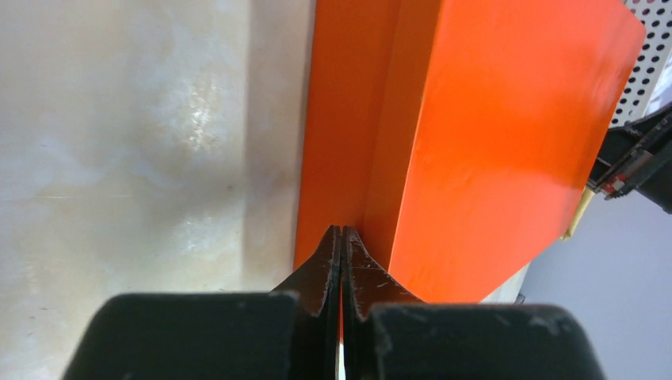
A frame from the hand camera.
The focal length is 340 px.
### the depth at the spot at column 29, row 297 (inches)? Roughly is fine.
approx. 4 in

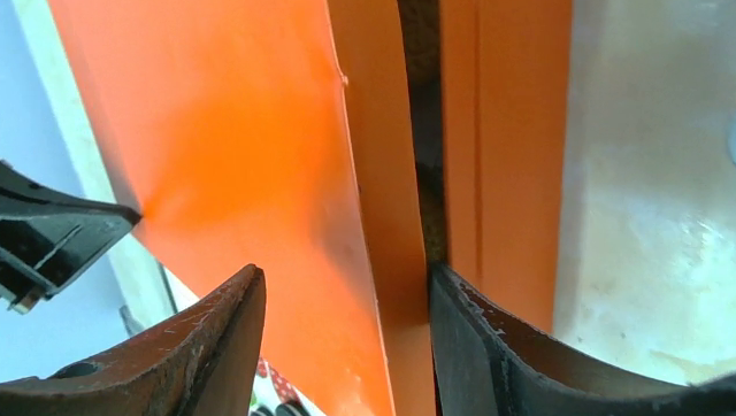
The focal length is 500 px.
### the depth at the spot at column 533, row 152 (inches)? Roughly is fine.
approx. 6 in

